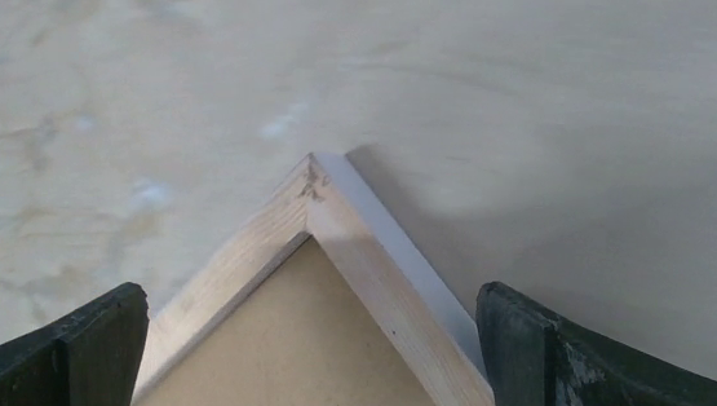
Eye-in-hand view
the depth at the spot at x=454, y=304, in inches? 6.2 inches
How far back from the lens is the spot at x=522, y=35, in inches? 6.0 inches
Tell me the distance between the camera and the spot at x=677, y=5. (Unit: inches) 5.4 inches
Determine the distance from the spot at x=454, y=304 to the spot at x=522, y=35. (Unit: inches) 2.9 inches
quick q: the spot at x=711, y=250 under 10 inches from the cam? yes
Work out how far the spot at x=483, y=114 is from the camera's viewpoint. (Unit: inches) 6.2 inches
